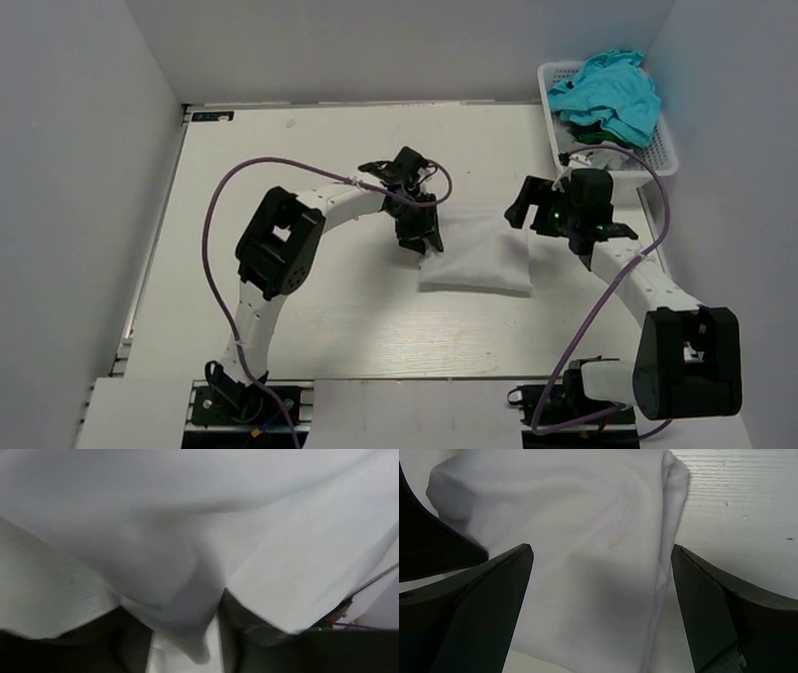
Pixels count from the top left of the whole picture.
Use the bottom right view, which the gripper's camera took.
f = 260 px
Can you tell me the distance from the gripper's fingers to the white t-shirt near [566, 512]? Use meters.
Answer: 0.124 m
